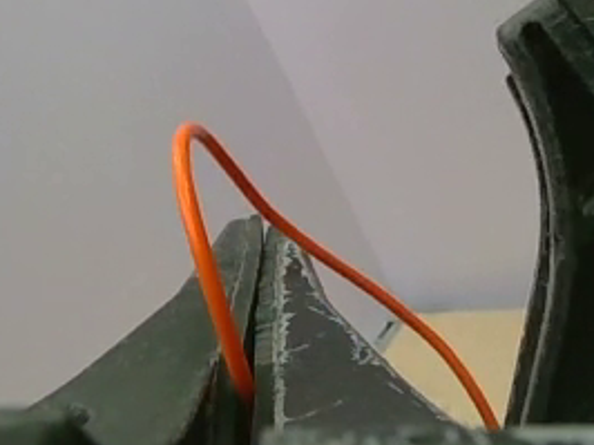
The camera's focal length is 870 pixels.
Query: Measure the straight-line distance from point (429, 229) to point (3, 314). Give it in centimetres.
Result: around 47.2 centimetres
Query: Between point (371, 341) and point (21, 119), which is at greater depth?
Result: point (371, 341)
Query: Distance from camera to point (429, 229): does it exceed 200 centimetres?
Result: no
Query: Give me the range from the camera to point (3, 314). Give it in centimetres.
Result: around 70.3 centimetres
